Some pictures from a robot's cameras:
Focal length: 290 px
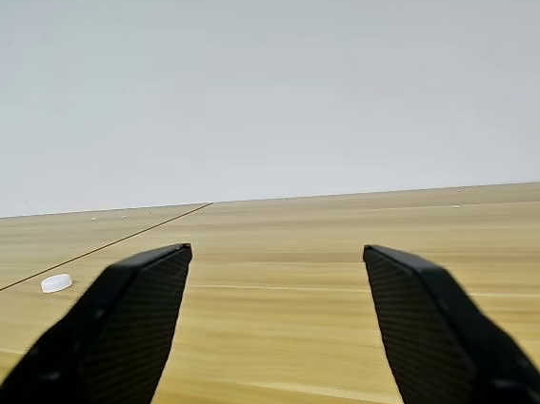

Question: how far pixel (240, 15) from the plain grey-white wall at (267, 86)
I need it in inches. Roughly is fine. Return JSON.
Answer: {"answer_in": 5}

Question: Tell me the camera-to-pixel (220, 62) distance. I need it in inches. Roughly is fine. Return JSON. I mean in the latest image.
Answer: {"answer_in": 24}

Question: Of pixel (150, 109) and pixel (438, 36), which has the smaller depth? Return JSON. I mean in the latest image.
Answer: {"answer": "pixel (438, 36)"}

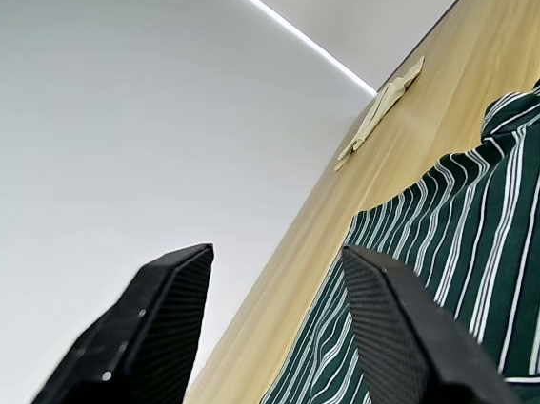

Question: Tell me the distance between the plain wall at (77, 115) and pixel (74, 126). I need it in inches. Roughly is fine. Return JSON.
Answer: {"answer_in": 1}

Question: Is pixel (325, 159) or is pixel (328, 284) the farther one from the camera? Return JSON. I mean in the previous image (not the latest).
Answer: {"answer": "pixel (325, 159)"}

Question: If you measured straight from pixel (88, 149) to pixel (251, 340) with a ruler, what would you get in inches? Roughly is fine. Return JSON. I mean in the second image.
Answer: {"answer_in": 23}

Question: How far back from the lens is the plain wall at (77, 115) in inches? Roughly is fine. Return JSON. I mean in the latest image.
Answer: {"answer_in": 28}

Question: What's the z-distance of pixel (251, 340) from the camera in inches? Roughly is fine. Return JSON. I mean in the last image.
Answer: {"answer_in": 21}

